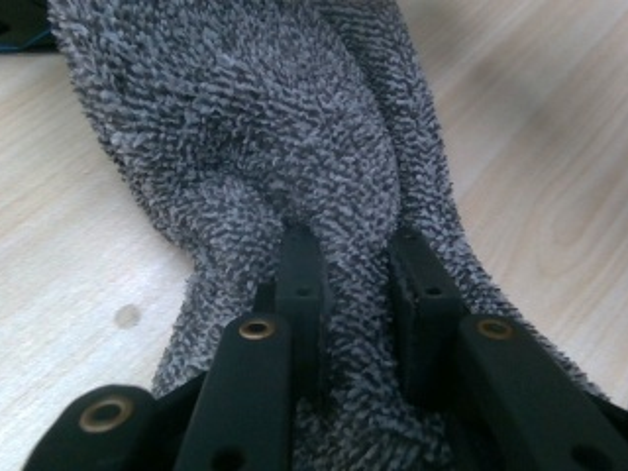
**Which is the more distant of the spot at pixel (26, 320) and the spot at pixel (513, 134)?
Options: the spot at pixel (513, 134) | the spot at pixel (26, 320)**
the spot at pixel (513, 134)

**I'd like to know the distance between the spot at pixel (6, 195) and the spot at pixel (169, 283).
Options: 3.9 in | 2.0 in**
2.0 in

**Estimate the real-world distance between the spot at pixel (26, 320) and the spot at pixel (479, 336).
Options: 7.1 in | 4.3 in**
4.3 in

